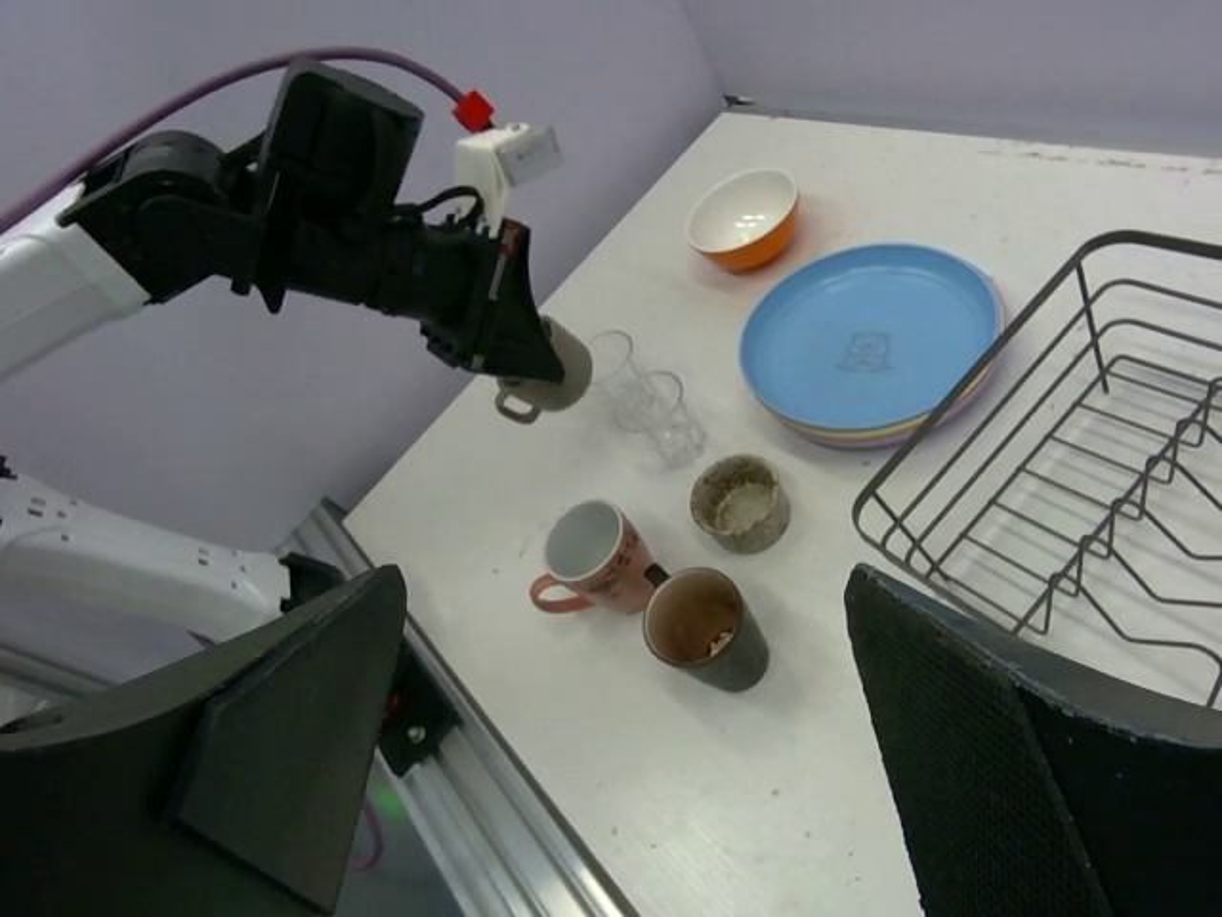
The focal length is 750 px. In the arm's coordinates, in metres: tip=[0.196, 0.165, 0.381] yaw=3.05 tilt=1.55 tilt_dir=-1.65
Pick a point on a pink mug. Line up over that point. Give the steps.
Pink mug: pixel (596, 554)
Going straight down, the gripper lands at: (947, 872)
Offset right in the picture ≈ -0.188 m
Offset up in the picture ≈ 0.219 m
Picture right, in the arm's axes = (cos(yaw), sin(yaw)) = (cos(3.05), sin(3.05)) = (-0.996, 0.091)
Picture up, in the arm's axes = (-sin(yaw), cos(yaw)) = (-0.091, -0.996)
Move = offset right · picture right + offset up · picture up = -0.188 · (-0.996, 0.091) + 0.219 · (-0.091, -0.996) = (0.167, -0.235) m
Goal = tip + move = (0.196, 0.165) + (0.167, -0.235) = (0.363, -0.070) m
Distance to move = √(0.167² + (-0.235)²) = 0.288 m
Already lined up (within 0.02 m)? 0.288 ≥ 0.02, so no
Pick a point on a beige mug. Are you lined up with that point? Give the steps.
Beige mug: pixel (541, 396)
Going straight down, the gripper lands at: (947, 872)
Offset right in the picture ≈ -0.187 m
Offset up in the picture ≈ 0.307 m
Picture right, in the arm's axes = (cos(yaw), sin(yaw)) = (cos(3.05), sin(3.05)) = (-0.996, 0.091)
Picture up, in the arm's axes = (-sin(yaw), cos(yaw)) = (-0.091, -0.996)
Move = offset right · picture right + offset up · picture up = -0.187 · (-0.996, 0.091) + 0.307 · (-0.091, -0.996) = (0.158, -0.323) m
Goal = tip + move = (0.196, 0.165) + (0.158, -0.323) = (0.354, -0.158) m
Distance to move = √(0.158² + (-0.323)²) = 0.360 m
Lined up (within 0.02 m)? 0.360 ≥ 0.02, so no
